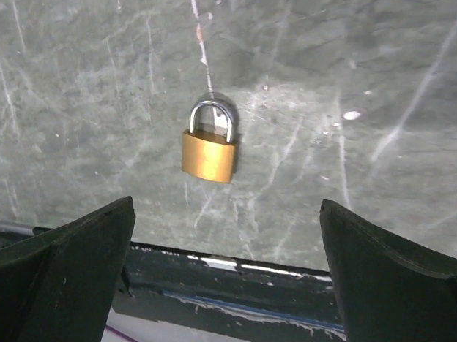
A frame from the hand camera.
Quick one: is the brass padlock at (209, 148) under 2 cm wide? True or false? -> false
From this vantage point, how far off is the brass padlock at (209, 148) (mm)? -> approx. 208 mm
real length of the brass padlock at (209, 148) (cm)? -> approx. 5.5 cm
